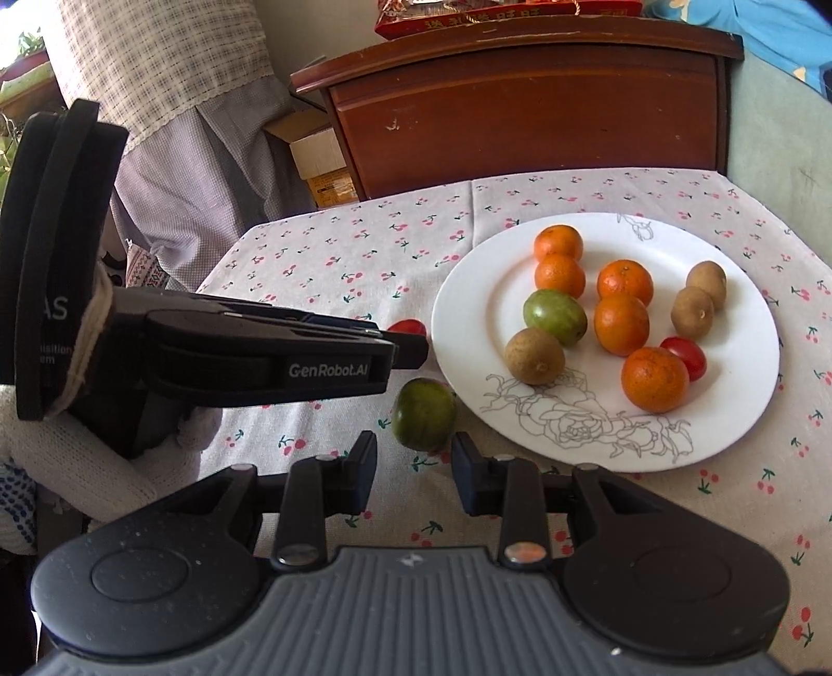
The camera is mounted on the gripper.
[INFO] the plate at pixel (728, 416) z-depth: 12.5 centimetres.
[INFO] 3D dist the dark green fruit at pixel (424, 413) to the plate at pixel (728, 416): 13.7 centimetres.
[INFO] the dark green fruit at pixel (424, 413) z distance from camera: 15.7 centimetres.
